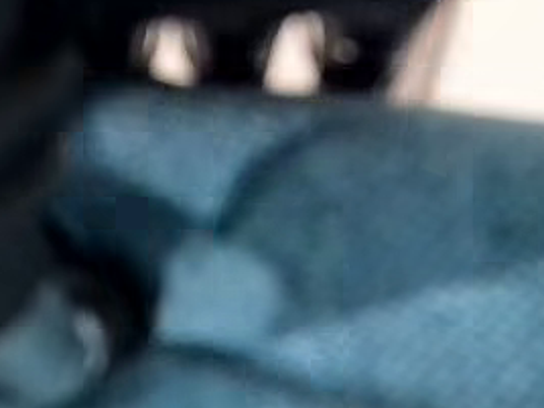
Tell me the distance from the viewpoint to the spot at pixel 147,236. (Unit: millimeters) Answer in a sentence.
In camera coordinates, the spot at pixel 147,236 has a depth of 91 millimeters.
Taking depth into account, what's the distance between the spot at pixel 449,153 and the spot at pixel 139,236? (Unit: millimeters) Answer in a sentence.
The vector from the spot at pixel 449,153 to the spot at pixel 139,236 has a length of 45 millimeters.
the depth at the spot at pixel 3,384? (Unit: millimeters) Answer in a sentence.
The spot at pixel 3,384 appears at a camera distance of 77 millimeters.
